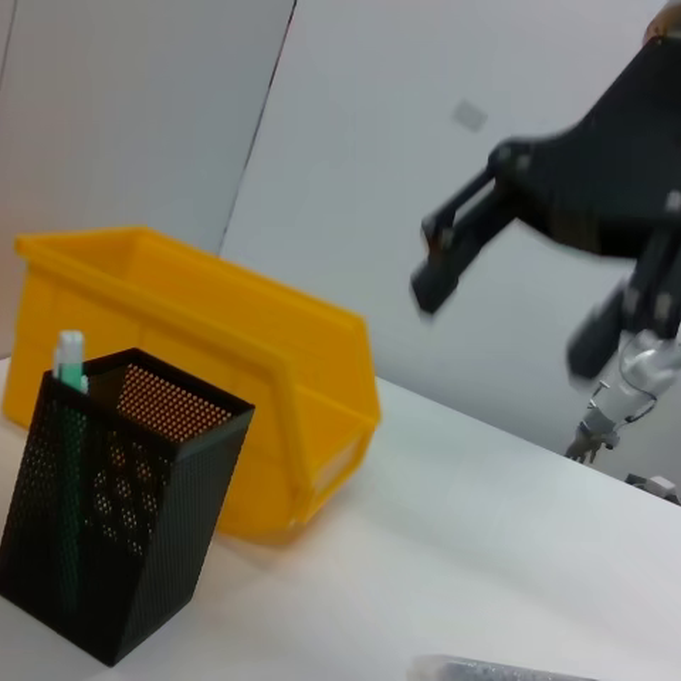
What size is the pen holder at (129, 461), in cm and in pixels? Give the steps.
Real size: about 13.2 cm
Edges: (67, 638), (159, 360)
Size in the image = sqrt((159 - 67)^2 + (638 - 360)^2) = 293 px
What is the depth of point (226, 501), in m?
0.491
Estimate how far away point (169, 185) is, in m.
0.772
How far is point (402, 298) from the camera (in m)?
0.880
